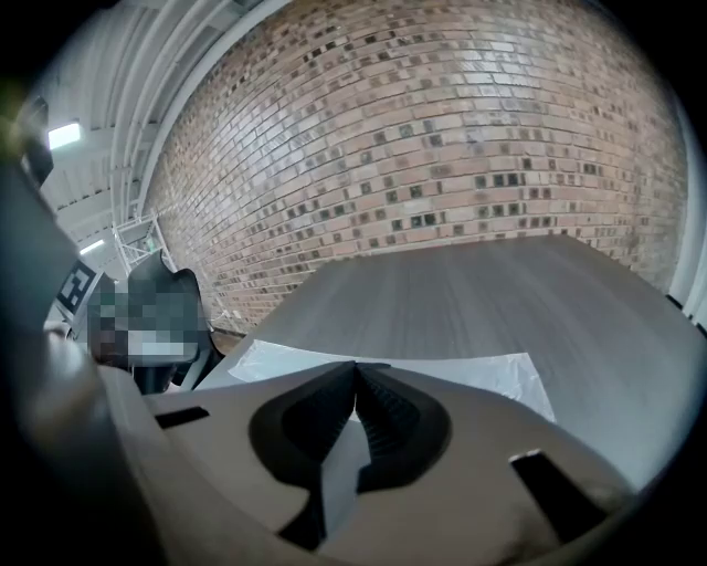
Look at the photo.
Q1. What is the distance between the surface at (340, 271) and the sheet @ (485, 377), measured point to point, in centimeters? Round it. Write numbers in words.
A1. Fifty-six centimetres.

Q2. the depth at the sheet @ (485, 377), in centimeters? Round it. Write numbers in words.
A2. Seventeen centimetres.

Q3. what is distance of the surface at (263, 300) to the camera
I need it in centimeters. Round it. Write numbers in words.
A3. One hundred sixteen centimetres.

